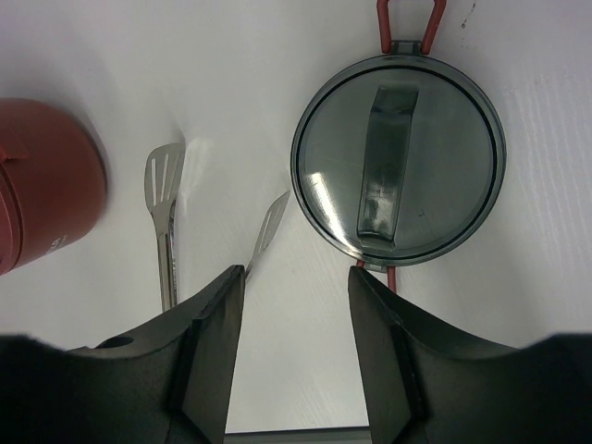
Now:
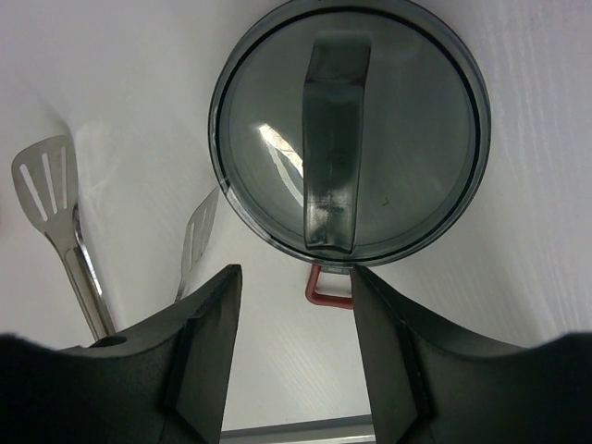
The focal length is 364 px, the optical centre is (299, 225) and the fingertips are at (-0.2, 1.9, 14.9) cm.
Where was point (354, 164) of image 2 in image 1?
[400, 171]
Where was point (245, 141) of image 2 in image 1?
[316, 157]
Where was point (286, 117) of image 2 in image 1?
[350, 141]
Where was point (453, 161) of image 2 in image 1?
[477, 181]
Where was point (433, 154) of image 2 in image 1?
[461, 176]
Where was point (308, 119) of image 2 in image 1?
[371, 136]
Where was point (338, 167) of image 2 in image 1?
[388, 172]
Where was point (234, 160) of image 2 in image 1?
[306, 170]
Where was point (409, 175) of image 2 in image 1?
[441, 193]
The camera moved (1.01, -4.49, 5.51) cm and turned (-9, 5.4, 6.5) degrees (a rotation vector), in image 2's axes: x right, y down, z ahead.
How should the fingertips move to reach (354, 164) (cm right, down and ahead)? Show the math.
Same point in image 1: (400, 171)
Lens distortion: small
Without the rotation = (400, 171) rotated by (9, -5.4, -6.5) degrees = (357, 103)
Shift in y = 103 - 164 = -61 px
Pixels from centre = 103 - 225 = -122 px
Depth = (focal length * move down - pixels from centre * move ahead) / shift = (364 * (-4.49) - (-122) * 5.51) / (-61) = (-1634.36 - (-672.22)) / (-61) = -962.14 / (-61) = 15.8 cm
Right of the camera = (x - centre x) * depth / focal length = (354 - 299) * 15.8 / 364 = 2.4 cm
Down from the camera = (y - centre y) * depth / focal length = (164 - 225) * 15.8 / 364 = -2.6 cm
Offset = (right, down, depth) - fingertips = (2.4, -2.6, 15.8) - (-0.2, 1.9, 14.9) = (2.6, -4.5, 0.9) cm
Would closing now pinch that exact spot? no
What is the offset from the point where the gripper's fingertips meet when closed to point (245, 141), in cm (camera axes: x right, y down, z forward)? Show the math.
Same point in image 1: (316, 157)
Lens distortion: small
Without the rotation = (316, 157) rotated by (9, -5.4, -6.5) degrees = (270, 96)
Shift in y = 96 - 141 = -45 px
Pixels from centre = 96 - 225 = -129 px
Depth = (focal length * move down - pixels from centre * move ahead) / shift = (364 * (-4.49) - (-129) * 5.51) / (-45) = (-1634.36 - (-710.79)) / (-45) = -923.57 / (-45) = 20.5 cm
Right of the camera = (x - centre x) * depth / focal length = (245 - 299) * 20.5 / 364 = -3.0 cm
Down from the camera = (y - centre y) * depth / focal length = (141 - 225) * 20.5 / 364 = -4.7 cm
Offset = (right, down, depth) - fingertips = (-3.0, -4.7, 20.5) - (-0.2, 1.9, 14.9) = (-2.8, -6.6, 5.6) cm
Would closing now pinch that exact spot? no
